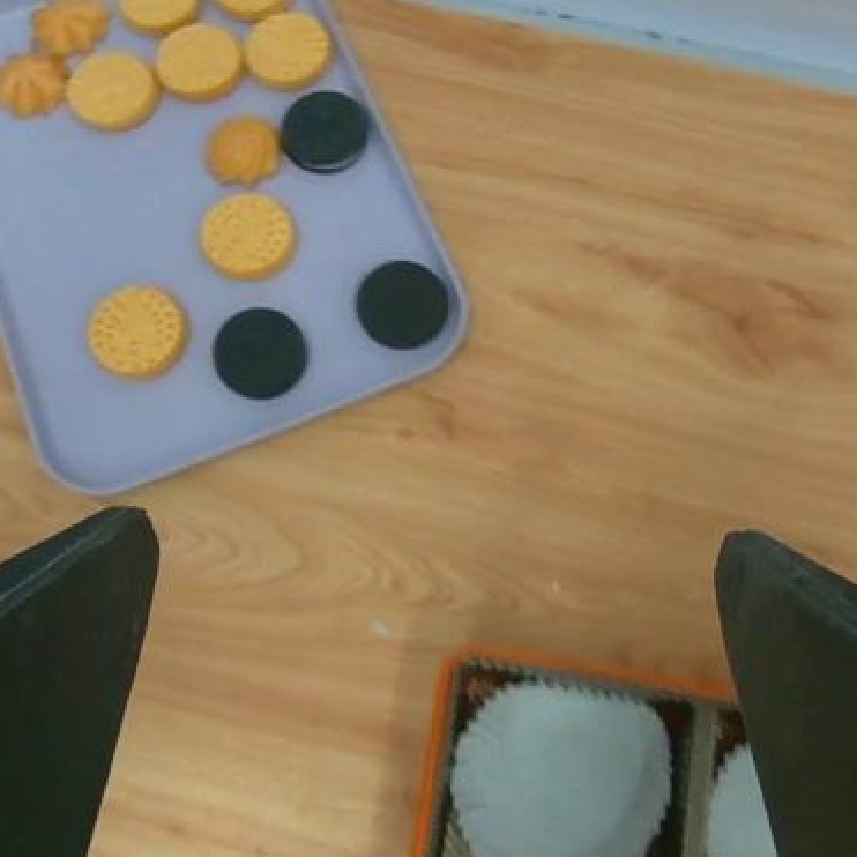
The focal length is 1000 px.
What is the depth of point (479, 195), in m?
0.530
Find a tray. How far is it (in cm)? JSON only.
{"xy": [91, 199], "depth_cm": 52.8}
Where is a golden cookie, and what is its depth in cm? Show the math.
Position in the image: (137, 326)
Edges: (88, 331), (188, 331)
Apparent size = 188 - 88 = 100 px
Actual size: about 4.9 cm
Depth = focal length * actual size / apparent size = 1000 * 4.9 / 100 = 49.0 cm
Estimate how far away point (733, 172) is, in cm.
53.2
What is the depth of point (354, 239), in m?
0.519
